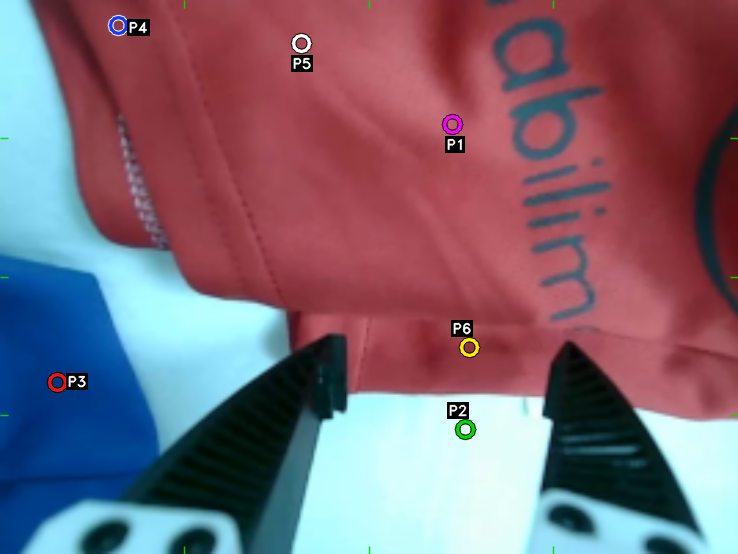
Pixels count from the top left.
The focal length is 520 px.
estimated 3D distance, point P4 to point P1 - 2.9 in
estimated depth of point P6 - 5.8 in
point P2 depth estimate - 6.3 in
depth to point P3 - 5.4 in
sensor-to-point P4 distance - 4.2 in
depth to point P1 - 4.6 in
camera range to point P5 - 4.3 in
